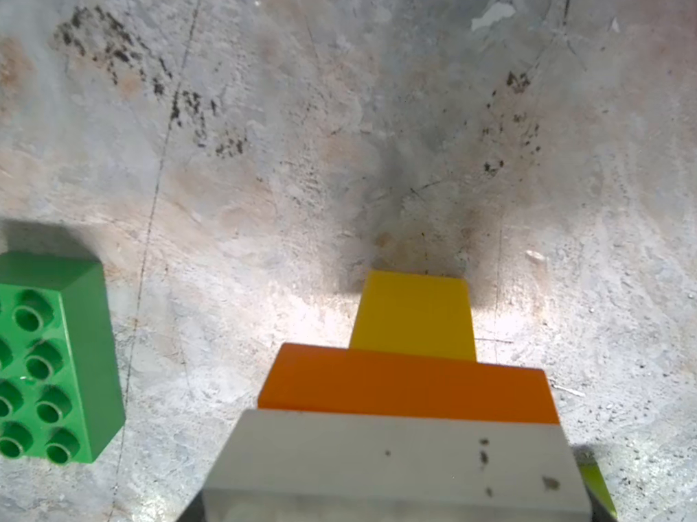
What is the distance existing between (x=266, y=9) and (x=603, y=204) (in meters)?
0.109

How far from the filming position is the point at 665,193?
128 millimetres

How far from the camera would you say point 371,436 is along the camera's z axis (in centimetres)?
8.9

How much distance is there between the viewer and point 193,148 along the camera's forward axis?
14.2cm

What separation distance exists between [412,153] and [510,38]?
0.039 meters

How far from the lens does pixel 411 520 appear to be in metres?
0.076

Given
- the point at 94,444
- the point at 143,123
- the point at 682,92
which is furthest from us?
the point at 94,444

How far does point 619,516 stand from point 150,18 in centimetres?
22.8

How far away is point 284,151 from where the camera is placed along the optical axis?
0.139m

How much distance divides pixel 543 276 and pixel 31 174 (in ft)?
0.530

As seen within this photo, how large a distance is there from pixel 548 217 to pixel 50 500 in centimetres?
22.2

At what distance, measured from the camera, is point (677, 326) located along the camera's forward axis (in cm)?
14.4

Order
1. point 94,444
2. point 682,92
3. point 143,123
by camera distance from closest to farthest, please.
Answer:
point 682,92 < point 143,123 < point 94,444

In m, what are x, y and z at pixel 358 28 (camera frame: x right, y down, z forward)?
(0.003, -0.058, 0.123)

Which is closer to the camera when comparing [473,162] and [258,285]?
[473,162]

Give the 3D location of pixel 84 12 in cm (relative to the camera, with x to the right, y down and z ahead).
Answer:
(-7.1, -6.3, 13.1)

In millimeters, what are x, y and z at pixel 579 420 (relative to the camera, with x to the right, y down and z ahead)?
(84, 54, 161)

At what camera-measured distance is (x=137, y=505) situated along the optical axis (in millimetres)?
204

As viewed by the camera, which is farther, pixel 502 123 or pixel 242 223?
pixel 242 223

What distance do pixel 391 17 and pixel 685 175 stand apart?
95 millimetres

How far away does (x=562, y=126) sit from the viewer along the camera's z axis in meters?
0.125

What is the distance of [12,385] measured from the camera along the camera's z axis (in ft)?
0.534
